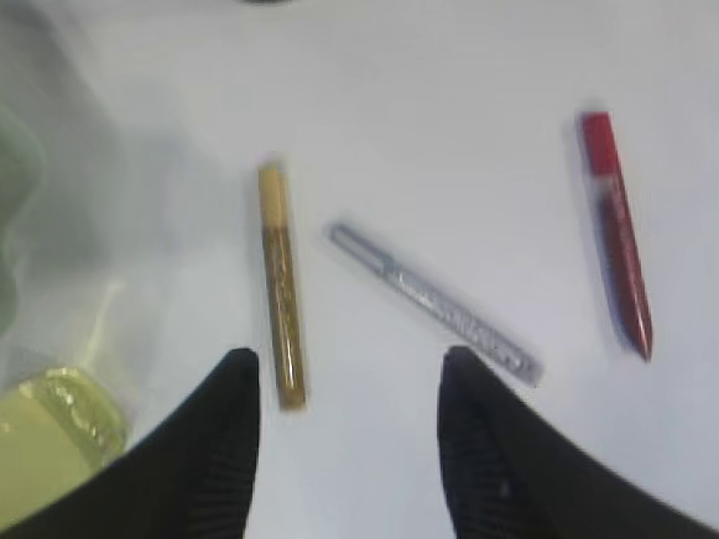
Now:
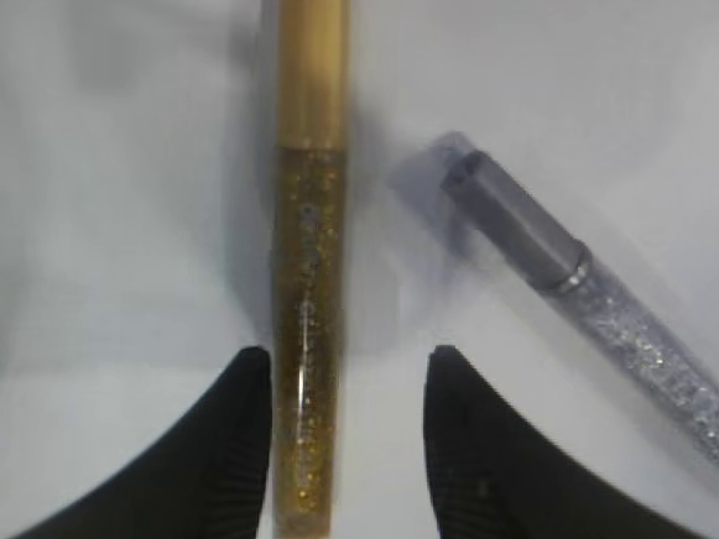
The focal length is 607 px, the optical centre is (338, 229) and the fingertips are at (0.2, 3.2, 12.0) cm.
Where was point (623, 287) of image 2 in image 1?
[406, 269]
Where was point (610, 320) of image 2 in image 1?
[401, 281]
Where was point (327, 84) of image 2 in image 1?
[276, 212]
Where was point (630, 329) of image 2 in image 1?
[413, 286]
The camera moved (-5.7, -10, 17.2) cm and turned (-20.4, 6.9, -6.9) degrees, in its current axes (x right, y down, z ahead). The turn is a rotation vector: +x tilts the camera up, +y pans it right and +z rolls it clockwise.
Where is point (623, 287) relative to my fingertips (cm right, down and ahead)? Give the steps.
Same point in image 1: (406, 269)
Lens distortion: small
Without the rotation = (406, 269) rotated by (20.4, -6.9, 6.9) degrees = (341, 52)
Parallax in x = 341 - 623 = -282 px
Pixels from centre = 341 - 338 = 3 px
Depth = (focal length * move right - pixels from centre * move ahead) / parallax = (607 * (-5.7) - 3 * 17.2) / (-282) = (-3459.9 - 51.6) / (-282) = -3511.5 / (-282) = 12.5 cm
Right of the camera = (x - centre x) * depth / focal length = (623 - 338) * 12.5 / 607 = 5.9 cm
Down from the camera = (y - centre y) * depth / focal length = (287 - 229) * 12.5 / 607 = 1.2 cm
From the fingertips = (right, down, depth) - fingertips = (5.9, 1.2, 12.5) - (0.2, 3.2, 12.0) = (5.7, -2.0, 0.5) cm
If I closed now, would that point be between the fingertips? no
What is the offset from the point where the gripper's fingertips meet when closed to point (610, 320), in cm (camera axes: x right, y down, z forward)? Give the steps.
Same point in image 1: (401, 281)
Lens distortion: small
Without the rotation = (401, 281) rotated by (20.4, -6.9, 6.9) degrees = (334, 64)
Parallax in x = 334 - 610 = -276 px
Pixels from centre = 334 - 338 = -4 px
Depth = (focal length * move right - pixels from centre * move ahead) / parallax = (607 * (-5.7) - (-4) * 17.2) / (-276) = (-3459.9 - (-68.8)) / (-276) = -3391.1 / (-276) = 12.3 cm
Right of the camera = (x - centre x) * depth / focal length = (610 - 338) * 12.3 / 607 = 5.5 cm
Down from the camera = (y - centre y) * depth / focal length = (320 - 229) * 12.3 / 607 = 1.8 cm
From the fingertips = (right, down, depth) - fingertips = (5.5, 1.8, 12.3) - (0.2, 3.2, 12.0) = (5.3, -1.4, 0.3) cm
If I closed now, would that point be between the fingertips? no
